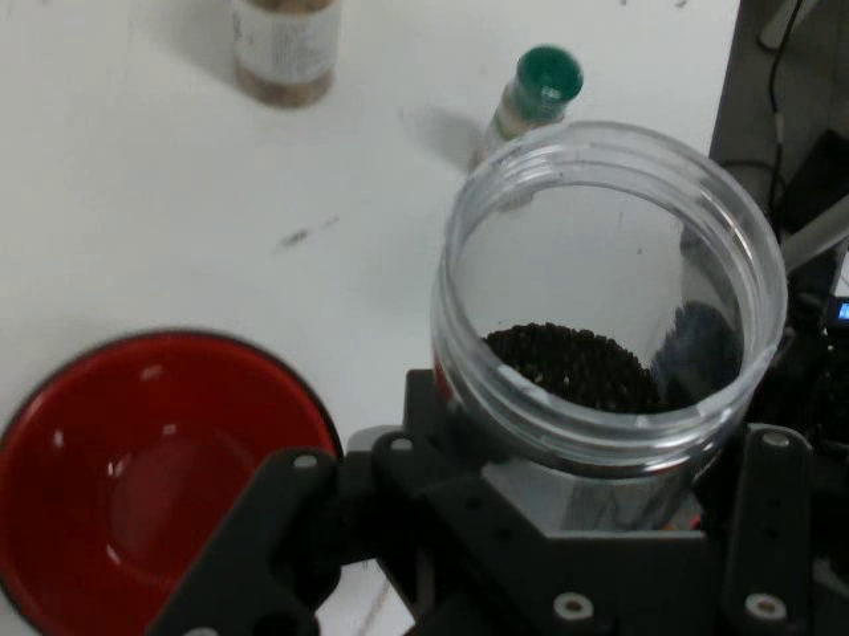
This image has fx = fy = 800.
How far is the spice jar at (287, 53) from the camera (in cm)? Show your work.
Physical size ≈ 5.9 cm
Endpoints: (235, 53), (336, 53)
Size in pixels = 336 - 235 = 101 px
Depth = focal length × physical size / size in pixels = 800 × 5.9 / 101 = 46.7 cm
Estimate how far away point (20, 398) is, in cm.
42.5
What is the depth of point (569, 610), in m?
0.095
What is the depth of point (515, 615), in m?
0.095
